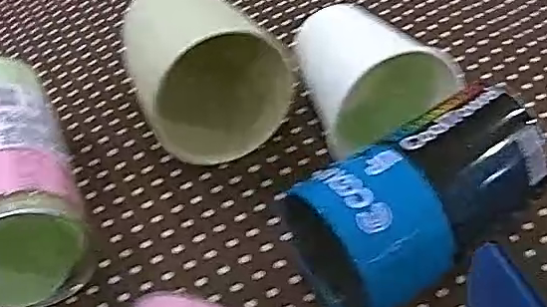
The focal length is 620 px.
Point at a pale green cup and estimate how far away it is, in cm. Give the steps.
Position in the image: (209, 78)
Edges: (123, 18), (273, 135)
Span in the image = √((273 − 123)² + (135 − 18)²) = 190 px
Actual span ≈ 11.6 cm
Distance = focal length × actual span / span in the image = 620 × 11.6 / 190 = 37.9 cm
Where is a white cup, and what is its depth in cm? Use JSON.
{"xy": [369, 78], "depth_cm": 29.3}
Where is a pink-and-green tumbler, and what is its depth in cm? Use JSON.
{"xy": [15, 182], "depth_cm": 26.4}
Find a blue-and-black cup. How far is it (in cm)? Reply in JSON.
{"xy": [409, 217], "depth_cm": 22.7}
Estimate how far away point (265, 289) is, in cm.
28.0
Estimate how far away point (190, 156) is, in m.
0.335
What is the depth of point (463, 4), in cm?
43.3
